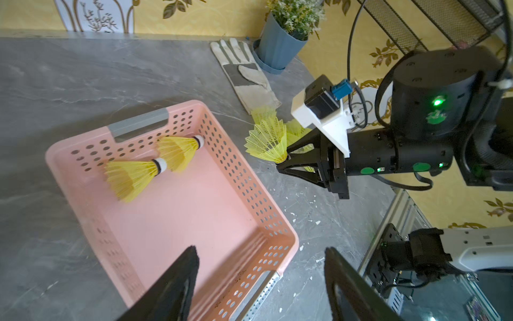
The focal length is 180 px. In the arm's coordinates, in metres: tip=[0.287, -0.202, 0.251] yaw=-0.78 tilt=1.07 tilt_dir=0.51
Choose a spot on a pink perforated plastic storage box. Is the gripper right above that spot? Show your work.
Pink perforated plastic storage box: pixel (211, 207)
Going straight down, the gripper lands at: (188, 264)
Offset right in the image ≈ 0.024 m
Offset up in the image ≈ 0.085 m
Image right, in the arm's axes = (cos(yaw), sin(yaw)) = (cos(-0.78), sin(-0.78)) = (0.711, -0.703)
Image up, in the arm's axes = (-sin(yaw), cos(yaw)) = (0.703, 0.711)
Move = offset right × image right + offset up × image up = 0.024 × (0.711, -0.703) + 0.085 × (0.703, 0.711) = (0.077, 0.044) m
New position = tip + move = (0.287, -0.202) + (0.077, 0.044) = (0.364, -0.158) m
Length of the move = √(0.077² + 0.044²) = 0.089 m
Lined up (within 0.02 m)? 0.089 ≥ 0.02, so no
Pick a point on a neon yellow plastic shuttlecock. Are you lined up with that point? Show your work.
Neon yellow plastic shuttlecock: pixel (266, 142)
Going straight down, the gripper lands at: (188, 264)
Offset right in the image ≈ 0.062 m
Offset up in the image ≈ 0.147 m
Image right, in the arm's axes = (cos(yaw), sin(yaw)) = (cos(-0.78), sin(-0.78)) = (0.711, -0.703)
Image up, in the arm's axes = (-sin(yaw), cos(yaw)) = (0.703, 0.711)
Move = offset right × image right + offset up × image up = 0.062 × (0.711, -0.703) + 0.147 × (0.703, 0.711) = (0.147, 0.061) m
New position = tip + move = (0.287, -0.202) + (0.147, 0.061) = (0.434, -0.141) m
Length of the move = √(0.147² + 0.061²) = 0.159 m
Lined up (within 0.02 m)? 0.159 ≥ 0.02, so no
